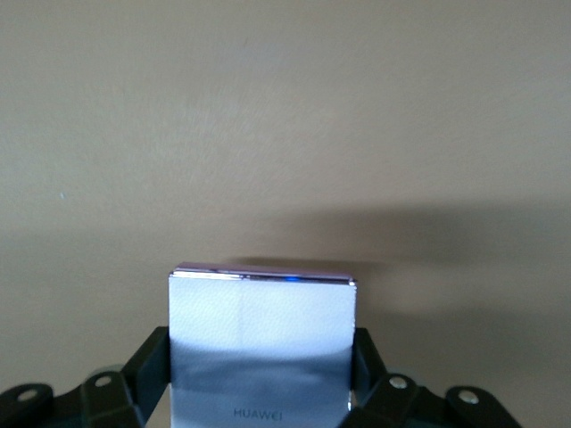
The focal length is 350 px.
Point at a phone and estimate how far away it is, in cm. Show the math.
Pixel: (262, 334)
Endpoints: (170, 345), (351, 345)
Size in pixels = 351 - 170 = 181 px
Actual size ≈ 7.2 cm
Depth = focal length × actual size / size in pixels = 350 × 7.2 / 181 = 13.9 cm
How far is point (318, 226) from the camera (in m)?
0.178
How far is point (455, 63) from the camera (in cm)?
16.3
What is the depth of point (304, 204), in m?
0.177
